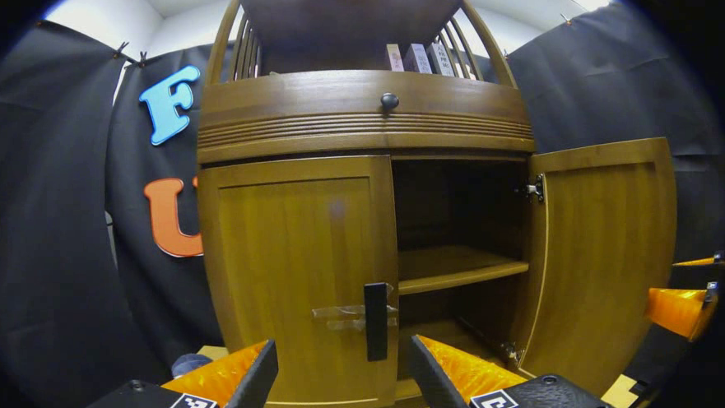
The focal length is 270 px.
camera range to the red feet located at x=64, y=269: Not in the image
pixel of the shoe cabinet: x=362, y=113
